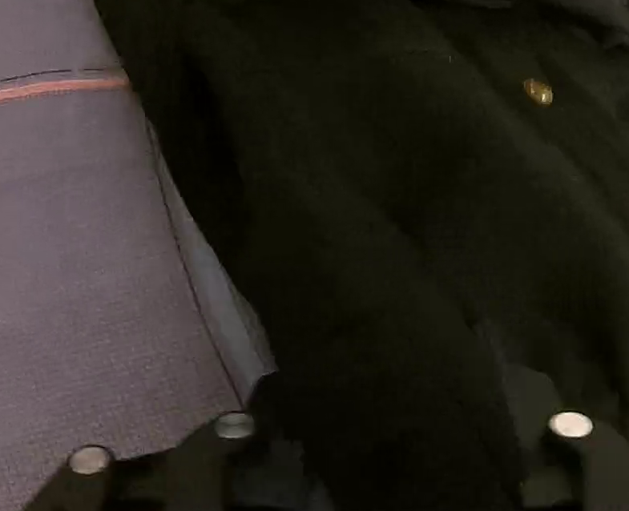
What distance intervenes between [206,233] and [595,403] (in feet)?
0.384

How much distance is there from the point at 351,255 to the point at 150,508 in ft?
0.213

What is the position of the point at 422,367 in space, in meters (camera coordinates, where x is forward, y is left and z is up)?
(0.089, -0.020, -0.021)

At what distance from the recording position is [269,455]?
80 millimetres

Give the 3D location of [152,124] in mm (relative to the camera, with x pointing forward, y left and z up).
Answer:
(148, 53, 40)

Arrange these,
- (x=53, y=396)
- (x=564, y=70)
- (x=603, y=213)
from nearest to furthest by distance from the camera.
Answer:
(x=53, y=396) → (x=603, y=213) → (x=564, y=70)

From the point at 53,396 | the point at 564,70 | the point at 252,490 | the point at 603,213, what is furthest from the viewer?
the point at 564,70

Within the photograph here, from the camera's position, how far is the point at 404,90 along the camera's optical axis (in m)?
0.142

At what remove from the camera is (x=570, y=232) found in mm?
122

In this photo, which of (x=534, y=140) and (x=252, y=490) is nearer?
(x=252, y=490)

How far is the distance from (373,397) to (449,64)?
0.115m

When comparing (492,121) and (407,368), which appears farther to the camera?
(492,121)

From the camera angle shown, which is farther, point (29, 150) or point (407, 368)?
point (29, 150)

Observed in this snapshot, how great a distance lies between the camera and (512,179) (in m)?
0.129

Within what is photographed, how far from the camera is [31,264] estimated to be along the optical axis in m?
0.119

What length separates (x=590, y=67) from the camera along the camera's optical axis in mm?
201

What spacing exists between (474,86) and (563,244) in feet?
0.197

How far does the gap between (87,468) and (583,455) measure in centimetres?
8.2

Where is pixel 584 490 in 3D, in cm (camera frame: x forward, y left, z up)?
(5.9, -3.8, -3.6)

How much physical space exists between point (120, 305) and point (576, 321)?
122 mm

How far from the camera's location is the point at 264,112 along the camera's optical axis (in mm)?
129

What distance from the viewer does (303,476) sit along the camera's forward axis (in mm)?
75

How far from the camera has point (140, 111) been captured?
15.2 centimetres
